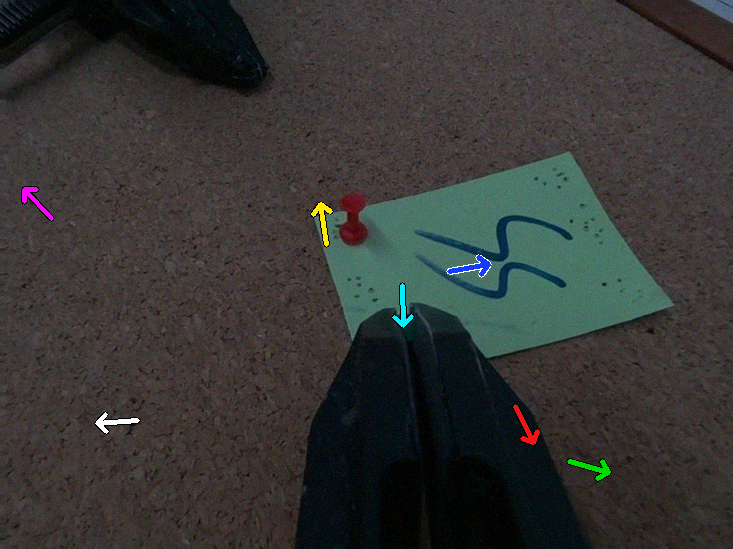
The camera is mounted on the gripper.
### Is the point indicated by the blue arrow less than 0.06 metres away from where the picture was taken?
Nope

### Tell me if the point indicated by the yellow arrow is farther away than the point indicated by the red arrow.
Yep

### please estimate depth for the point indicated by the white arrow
0.104 metres.

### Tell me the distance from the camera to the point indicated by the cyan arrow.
0.092 metres, roughly.

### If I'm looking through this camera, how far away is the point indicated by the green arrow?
The depth is 0.093 metres.

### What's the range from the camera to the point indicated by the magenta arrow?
The point indicated by the magenta arrow sits about 0.143 metres away.

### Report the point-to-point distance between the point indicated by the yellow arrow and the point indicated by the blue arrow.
Straight line: 0.051 metres.

